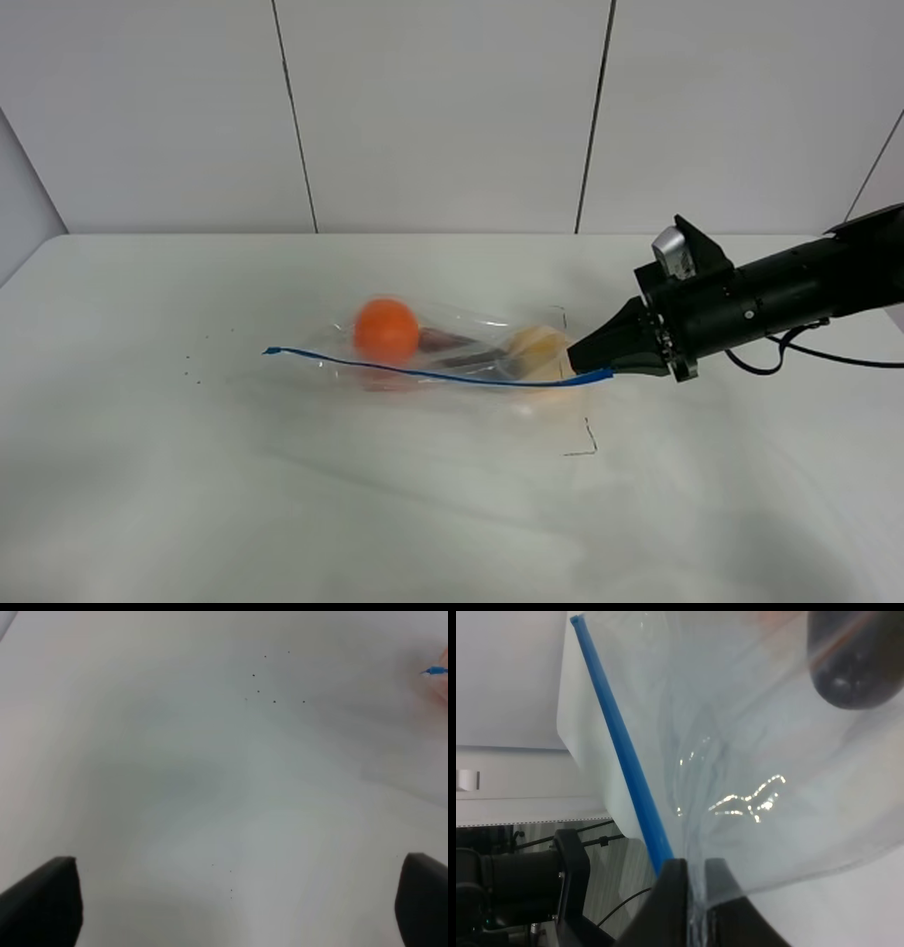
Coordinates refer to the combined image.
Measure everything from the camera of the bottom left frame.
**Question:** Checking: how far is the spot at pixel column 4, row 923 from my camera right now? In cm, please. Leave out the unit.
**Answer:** 8.5

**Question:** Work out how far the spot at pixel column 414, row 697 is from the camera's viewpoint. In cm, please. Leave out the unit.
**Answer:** 48.3

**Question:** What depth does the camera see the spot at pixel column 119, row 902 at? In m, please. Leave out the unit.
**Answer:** 0.341

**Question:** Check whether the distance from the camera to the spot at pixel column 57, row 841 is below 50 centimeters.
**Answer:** yes

